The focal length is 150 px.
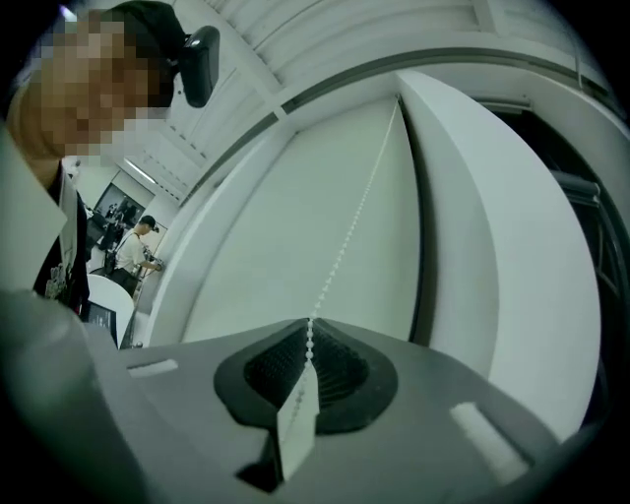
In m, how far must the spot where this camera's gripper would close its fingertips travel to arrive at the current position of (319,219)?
0.297

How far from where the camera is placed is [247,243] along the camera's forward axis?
49.7cm

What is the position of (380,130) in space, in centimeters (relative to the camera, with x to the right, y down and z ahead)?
(24.9, -44.6, 45.0)

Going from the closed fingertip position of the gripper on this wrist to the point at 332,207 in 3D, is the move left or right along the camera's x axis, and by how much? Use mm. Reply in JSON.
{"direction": "right", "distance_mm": 52}

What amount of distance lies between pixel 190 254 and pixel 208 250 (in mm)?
80

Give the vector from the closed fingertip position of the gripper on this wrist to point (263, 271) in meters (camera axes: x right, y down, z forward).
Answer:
(-0.130, 0.008, 0.278)

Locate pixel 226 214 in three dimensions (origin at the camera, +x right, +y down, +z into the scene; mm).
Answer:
(-423, -165, 649)

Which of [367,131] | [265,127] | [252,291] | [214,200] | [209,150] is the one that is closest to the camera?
[252,291]

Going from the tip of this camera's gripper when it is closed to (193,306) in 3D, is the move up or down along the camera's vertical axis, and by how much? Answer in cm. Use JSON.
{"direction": "down", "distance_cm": 20.4}

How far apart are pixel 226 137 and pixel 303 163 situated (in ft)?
5.434

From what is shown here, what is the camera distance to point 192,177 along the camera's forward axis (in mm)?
2401

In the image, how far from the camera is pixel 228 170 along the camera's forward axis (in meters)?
1.586

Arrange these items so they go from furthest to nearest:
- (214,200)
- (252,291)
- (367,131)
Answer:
(214,200), (367,131), (252,291)

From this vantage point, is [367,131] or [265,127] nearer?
[367,131]

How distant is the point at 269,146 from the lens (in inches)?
31.76

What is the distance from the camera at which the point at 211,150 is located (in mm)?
1659

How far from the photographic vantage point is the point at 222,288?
0.452 m

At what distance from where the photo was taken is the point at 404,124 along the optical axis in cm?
40.7

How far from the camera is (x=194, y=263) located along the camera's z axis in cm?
53.8

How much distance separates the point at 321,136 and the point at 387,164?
1.671ft

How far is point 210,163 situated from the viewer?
168.4cm

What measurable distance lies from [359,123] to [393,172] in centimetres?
44.4

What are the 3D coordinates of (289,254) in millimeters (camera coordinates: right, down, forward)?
(-61, 15, 363)

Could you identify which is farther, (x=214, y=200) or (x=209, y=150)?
(x=209, y=150)

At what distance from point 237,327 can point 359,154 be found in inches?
24.85

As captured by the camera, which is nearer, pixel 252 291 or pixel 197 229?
pixel 252 291

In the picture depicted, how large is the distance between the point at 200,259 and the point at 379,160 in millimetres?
771
